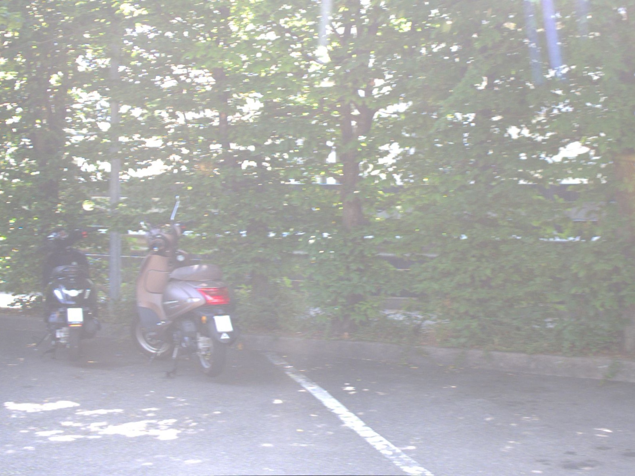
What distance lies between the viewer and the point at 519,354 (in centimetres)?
1063

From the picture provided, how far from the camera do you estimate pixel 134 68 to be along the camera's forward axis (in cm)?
1386

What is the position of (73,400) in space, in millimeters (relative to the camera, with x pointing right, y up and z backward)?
(-1724, -1140, -9605)

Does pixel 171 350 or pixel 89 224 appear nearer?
pixel 171 350

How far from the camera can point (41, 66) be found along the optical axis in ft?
45.5

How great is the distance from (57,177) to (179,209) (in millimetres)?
1695

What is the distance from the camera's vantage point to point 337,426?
8.54 meters

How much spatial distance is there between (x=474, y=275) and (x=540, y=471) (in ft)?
12.7

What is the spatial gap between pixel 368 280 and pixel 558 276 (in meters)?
1.73

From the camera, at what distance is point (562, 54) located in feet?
37.6

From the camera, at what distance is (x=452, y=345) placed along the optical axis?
11.0 metres

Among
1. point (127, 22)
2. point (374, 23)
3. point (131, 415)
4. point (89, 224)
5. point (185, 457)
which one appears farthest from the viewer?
point (89, 224)

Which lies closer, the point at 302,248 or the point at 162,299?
the point at 162,299

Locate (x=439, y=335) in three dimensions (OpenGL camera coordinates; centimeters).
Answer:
(106, -84, -1173)

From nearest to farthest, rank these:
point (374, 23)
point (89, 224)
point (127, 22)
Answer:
point (374, 23)
point (127, 22)
point (89, 224)

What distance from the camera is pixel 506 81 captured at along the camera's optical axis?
447 inches

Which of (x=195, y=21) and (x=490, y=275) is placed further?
(x=195, y=21)

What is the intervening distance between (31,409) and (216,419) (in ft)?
4.25

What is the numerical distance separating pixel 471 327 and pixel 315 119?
2.51 m

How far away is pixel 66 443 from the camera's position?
8093 millimetres

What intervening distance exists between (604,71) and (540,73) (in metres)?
1.11

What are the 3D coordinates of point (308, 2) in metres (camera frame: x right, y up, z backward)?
(-0.08, 2.22, -12.90)

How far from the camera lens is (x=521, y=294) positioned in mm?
10897
